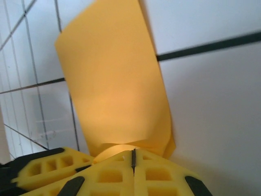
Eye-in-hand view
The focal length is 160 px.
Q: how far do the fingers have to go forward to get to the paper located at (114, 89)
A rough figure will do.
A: 4 centimeters.
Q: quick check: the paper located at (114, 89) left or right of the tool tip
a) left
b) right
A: a
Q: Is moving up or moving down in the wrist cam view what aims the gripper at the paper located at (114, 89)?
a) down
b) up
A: b
